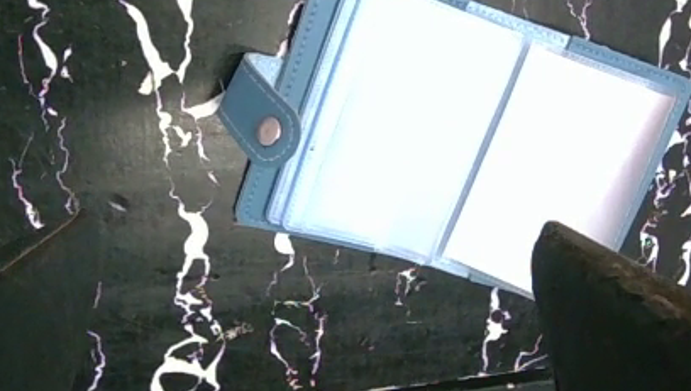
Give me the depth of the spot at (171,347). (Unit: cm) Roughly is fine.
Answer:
28 cm
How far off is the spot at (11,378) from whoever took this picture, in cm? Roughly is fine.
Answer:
11 cm
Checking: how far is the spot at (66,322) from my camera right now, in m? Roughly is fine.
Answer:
0.13 m
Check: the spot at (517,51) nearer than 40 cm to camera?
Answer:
Yes
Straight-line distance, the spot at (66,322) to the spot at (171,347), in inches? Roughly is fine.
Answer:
6 in
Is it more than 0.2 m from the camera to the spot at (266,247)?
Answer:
Yes
